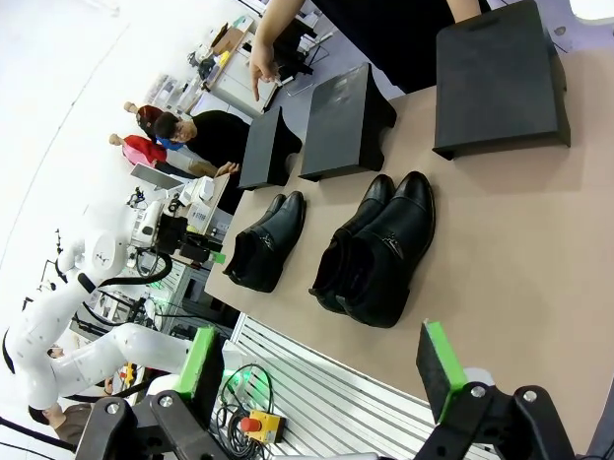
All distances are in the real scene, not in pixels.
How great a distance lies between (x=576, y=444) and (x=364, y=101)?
2.259 feet

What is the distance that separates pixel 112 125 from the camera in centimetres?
443.8

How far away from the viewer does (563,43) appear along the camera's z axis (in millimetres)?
1414

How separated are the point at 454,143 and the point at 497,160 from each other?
7.6 cm

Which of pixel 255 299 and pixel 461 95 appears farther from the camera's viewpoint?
pixel 255 299

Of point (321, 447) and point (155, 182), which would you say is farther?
point (155, 182)

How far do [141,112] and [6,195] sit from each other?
7.579ft

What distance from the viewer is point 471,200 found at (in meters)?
0.511

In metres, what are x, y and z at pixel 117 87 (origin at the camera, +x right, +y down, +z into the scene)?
(-2.744, -2.092, 4.407)

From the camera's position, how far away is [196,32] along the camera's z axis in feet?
15.982

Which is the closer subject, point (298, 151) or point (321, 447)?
point (321, 447)

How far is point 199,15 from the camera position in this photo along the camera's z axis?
15.843ft

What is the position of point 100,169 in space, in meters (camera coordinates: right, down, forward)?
(-2.908, -0.860, 4.402)

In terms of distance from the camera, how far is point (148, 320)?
80.24 inches

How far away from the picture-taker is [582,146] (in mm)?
378

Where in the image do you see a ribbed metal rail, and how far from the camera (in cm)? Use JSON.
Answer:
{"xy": [315, 373], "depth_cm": 81.5}

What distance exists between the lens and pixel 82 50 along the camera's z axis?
4.020m

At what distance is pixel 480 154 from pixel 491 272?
0.206m
